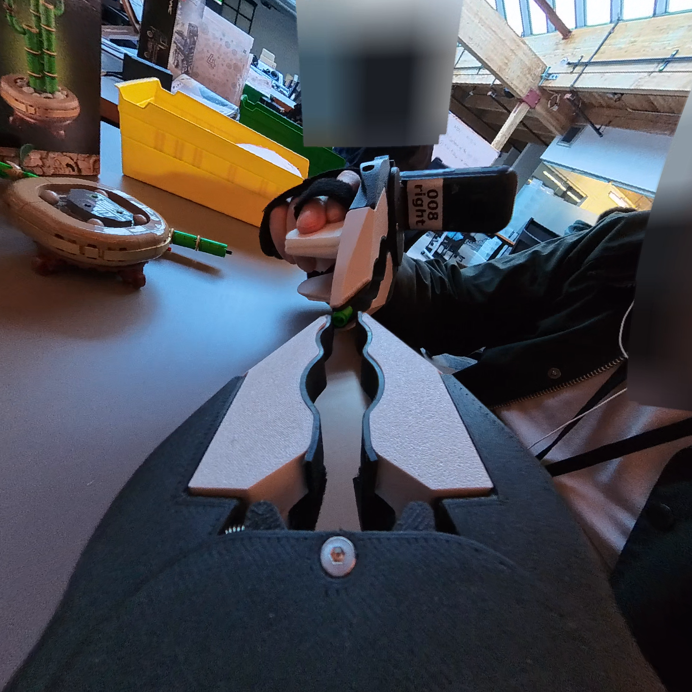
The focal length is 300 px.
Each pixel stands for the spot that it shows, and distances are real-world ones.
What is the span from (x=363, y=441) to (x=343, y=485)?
6.60 inches

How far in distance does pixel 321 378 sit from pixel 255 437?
0.116 ft

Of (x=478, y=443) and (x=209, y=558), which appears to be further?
(x=478, y=443)

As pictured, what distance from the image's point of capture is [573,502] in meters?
0.297

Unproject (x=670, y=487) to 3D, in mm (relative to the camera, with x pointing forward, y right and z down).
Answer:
(248, 263, 114)

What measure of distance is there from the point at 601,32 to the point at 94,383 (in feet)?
23.732

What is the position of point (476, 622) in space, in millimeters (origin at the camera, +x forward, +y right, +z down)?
(43, 18, 39)

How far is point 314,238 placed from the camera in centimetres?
17.6

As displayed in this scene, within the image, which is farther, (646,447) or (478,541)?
(646,447)

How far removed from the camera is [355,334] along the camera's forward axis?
0.402 metres

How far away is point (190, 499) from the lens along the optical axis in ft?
0.206

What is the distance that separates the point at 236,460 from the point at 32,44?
44.3cm

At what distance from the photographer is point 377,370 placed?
97 mm

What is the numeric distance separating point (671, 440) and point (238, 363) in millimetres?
371

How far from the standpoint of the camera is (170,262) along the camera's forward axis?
12.93 inches

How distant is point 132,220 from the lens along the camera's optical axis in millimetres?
256

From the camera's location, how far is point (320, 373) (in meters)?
0.107

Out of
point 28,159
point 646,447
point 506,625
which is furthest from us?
point 28,159

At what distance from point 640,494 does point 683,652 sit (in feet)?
0.334

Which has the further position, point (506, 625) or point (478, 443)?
point (478, 443)

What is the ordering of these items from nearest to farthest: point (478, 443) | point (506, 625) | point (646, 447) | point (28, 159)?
point (506, 625) → point (478, 443) → point (646, 447) → point (28, 159)

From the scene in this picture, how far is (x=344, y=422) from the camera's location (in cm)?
27.4

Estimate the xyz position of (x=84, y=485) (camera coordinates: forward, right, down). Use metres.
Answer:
(0.156, -0.133, 0.070)
